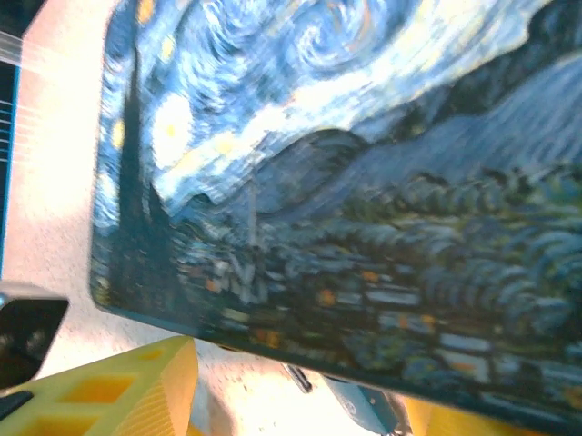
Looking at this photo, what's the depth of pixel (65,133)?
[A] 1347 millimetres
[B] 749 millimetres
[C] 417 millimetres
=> C
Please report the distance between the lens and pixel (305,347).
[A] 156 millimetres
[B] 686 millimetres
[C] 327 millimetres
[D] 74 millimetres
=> D
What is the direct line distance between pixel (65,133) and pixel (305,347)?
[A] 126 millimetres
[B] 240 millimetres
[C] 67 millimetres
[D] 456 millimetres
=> D
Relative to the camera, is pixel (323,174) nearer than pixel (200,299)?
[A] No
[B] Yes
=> B
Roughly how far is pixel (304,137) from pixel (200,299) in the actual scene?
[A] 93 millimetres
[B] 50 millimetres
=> B
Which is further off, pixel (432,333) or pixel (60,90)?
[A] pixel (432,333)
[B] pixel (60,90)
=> B
